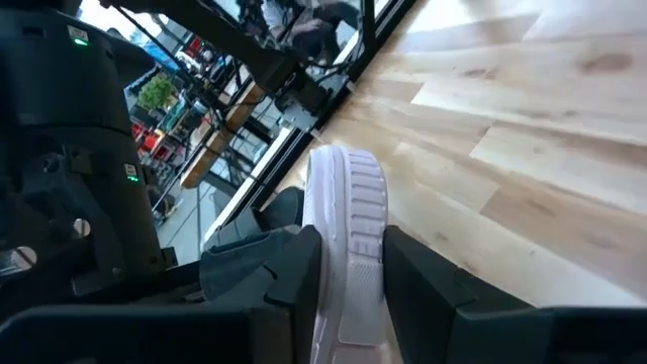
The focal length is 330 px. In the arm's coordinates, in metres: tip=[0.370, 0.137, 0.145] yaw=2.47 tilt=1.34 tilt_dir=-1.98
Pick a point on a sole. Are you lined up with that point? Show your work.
Sole: at (345, 205)
Where the gripper would land if it went straight down: (355, 242)
Gap right in the image ≈ 0.006 m, after correcting for the viewing angle (in raw pixels, the point is left of the landing spot)
Gap up in the image ≈ 0.005 m
Image right, in the arm's axes = (cos(yaw), sin(yaw)) = (cos(2.47), sin(2.47)) = (-0.783, 0.622)
Image up, in the arm's axes = (-sin(yaw), cos(yaw)) = (-0.622, -0.783)
Move = gap right × image right + gap up × image up = 0.006 × (-0.783, 0.622) + 0.005 × (-0.622, -0.783) = (-0.008, 0.000) m
Goal = tip + move = (0.370, 0.137) + (-0.008, 0.000) = (0.362, 0.137) m
Length of the move = √((-0.008)² + 0.000²) = 0.008 m
Lined up (within 0.02 m)? 0.008 < 0.02, so yes
